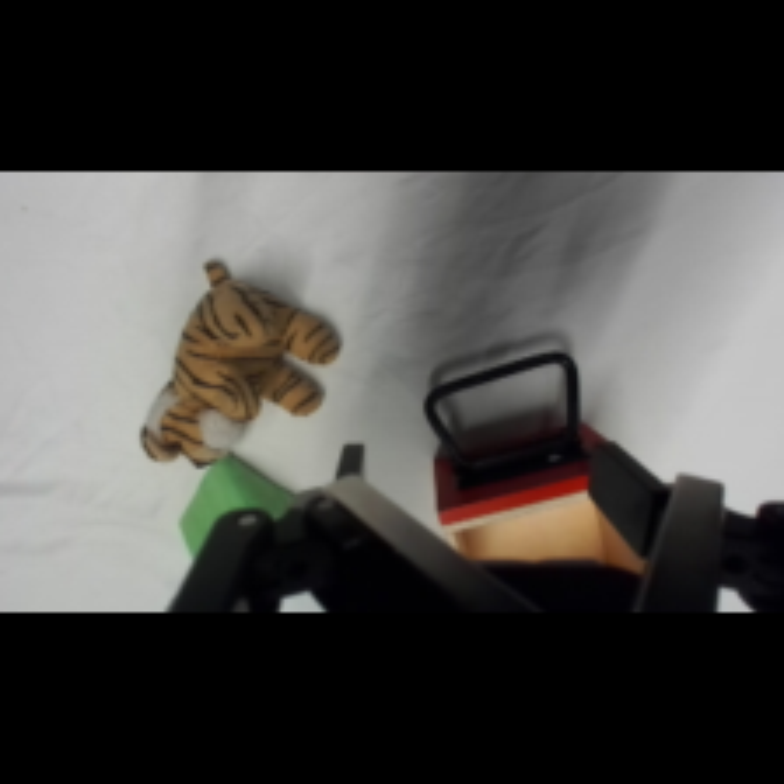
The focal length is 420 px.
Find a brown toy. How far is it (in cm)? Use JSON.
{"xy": [236, 344], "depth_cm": 23.2}
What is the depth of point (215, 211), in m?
0.279
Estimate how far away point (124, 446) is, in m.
0.333
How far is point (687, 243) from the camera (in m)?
0.280
